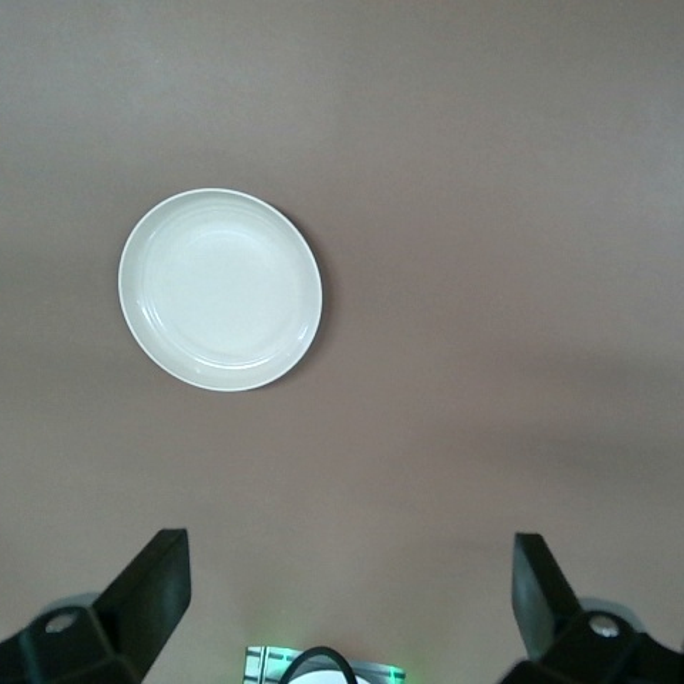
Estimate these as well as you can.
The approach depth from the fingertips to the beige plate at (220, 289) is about 15.7 in.
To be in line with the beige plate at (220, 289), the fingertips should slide 6.2 in to the left.
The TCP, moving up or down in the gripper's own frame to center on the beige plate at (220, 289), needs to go 2.7 in up.
